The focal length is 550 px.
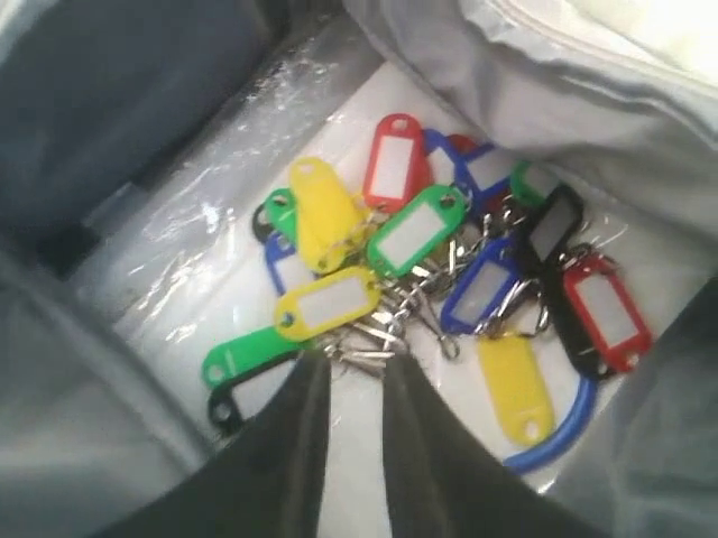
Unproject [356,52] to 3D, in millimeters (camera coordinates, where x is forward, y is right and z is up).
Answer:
(281, -1, 98)

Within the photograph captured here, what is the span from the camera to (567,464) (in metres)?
0.214

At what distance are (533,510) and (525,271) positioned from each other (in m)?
0.173

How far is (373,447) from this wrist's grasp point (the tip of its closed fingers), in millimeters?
126

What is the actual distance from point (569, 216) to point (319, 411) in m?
0.174

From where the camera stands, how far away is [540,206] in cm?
23.3

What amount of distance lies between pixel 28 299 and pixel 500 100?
0.193 m

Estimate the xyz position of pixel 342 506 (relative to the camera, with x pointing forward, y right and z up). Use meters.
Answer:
(0.230, -0.006, -0.107)

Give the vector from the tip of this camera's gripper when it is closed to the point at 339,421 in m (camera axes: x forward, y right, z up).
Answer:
(0.117, -0.007, -0.044)

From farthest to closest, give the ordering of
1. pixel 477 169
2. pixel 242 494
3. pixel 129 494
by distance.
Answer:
1. pixel 477 169
2. pixel 129 494
3. pixel 242 494

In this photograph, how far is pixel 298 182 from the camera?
0.244 meters

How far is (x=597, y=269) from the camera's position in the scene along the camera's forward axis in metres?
0.228

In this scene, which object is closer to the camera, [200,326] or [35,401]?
[35,401]

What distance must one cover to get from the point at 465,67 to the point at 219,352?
0.150 meters

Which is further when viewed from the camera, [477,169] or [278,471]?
[477,169]

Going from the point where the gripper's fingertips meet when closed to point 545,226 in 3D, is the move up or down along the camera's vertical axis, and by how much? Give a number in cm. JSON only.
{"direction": "up", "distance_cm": 4.0}

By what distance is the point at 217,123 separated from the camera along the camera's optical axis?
0.283 m

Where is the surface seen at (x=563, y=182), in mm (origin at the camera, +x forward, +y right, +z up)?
(229, 85, 26)

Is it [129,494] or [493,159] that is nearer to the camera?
[129,494]

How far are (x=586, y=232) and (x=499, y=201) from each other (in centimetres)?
3.9

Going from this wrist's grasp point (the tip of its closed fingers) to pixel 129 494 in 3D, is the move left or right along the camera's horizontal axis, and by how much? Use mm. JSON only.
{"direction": "left", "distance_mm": 84}

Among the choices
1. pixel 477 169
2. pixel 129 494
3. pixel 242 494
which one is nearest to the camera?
pixel 242 494

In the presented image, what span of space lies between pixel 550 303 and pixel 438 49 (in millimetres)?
111

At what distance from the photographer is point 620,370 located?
8.54 inches

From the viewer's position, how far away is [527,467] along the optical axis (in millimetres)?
215

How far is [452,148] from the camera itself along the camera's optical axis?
0.821 feet

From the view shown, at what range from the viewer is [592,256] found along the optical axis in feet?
0.757
